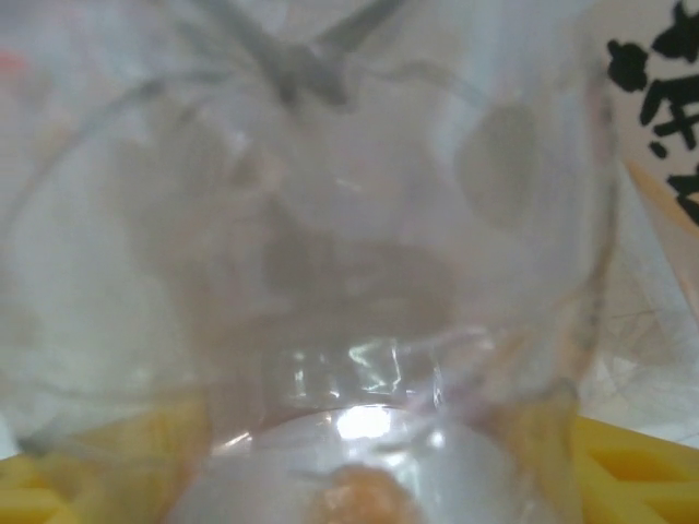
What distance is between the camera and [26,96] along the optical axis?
76mm

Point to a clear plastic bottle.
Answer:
[328,251]

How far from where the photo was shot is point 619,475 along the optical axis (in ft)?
0.23

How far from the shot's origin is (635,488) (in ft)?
0.19

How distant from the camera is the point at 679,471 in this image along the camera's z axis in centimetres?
6.1

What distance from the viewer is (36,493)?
59 mm
